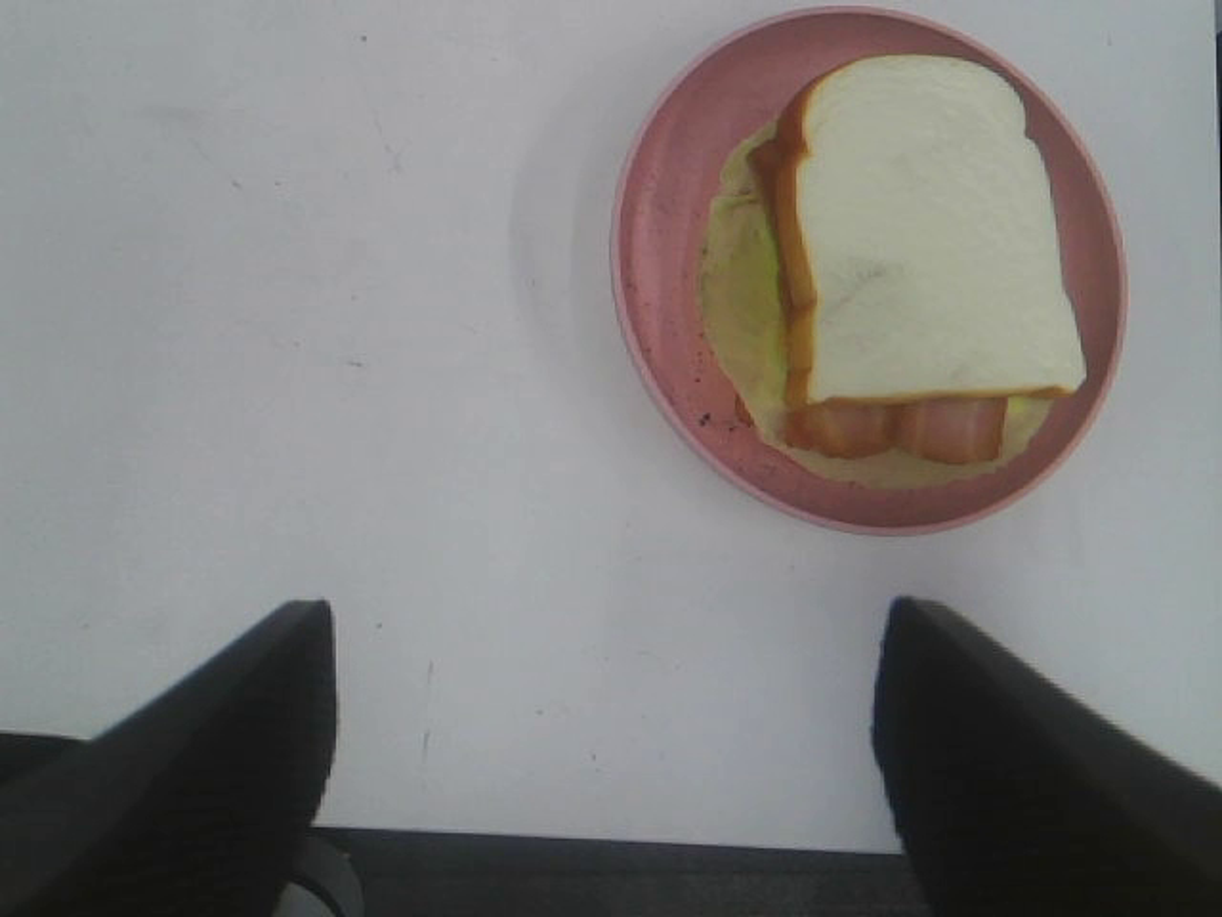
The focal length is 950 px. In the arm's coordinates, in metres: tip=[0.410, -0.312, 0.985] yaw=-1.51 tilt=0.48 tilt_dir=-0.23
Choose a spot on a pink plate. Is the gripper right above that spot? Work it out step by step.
Pink plate: pixel (659, 249)
Spot straight below the gripper: (502, 564)
Error right in the picture ≈ 0.060 m
Error up in the picture ≈ 0.123 m
Picture right, in the arm's axes = (cos(yaw), sin(yaw)) = (cos(-1.51), sin(-1.51)) = (0.061, -0.998)
Picture up, in the arm's axes = (-sin(yaw), cos(yaw)) = (0.998, 0.061)
Move = error right × picture right + error up × picture up = 0.060 × (0.061, -0.998) + 0.123 × (0.998, 0.061) = (0.126, -0.052) m
Target = tip + move = (0.410, -0.312) + (0.126, -0.052) = (0.536, -0.364) m
Length of the move = √(0.126² + (-0.052)²) = 0.136 m
Lined up (within 0.02 m)? 0.136 ≥ 0.02, so no
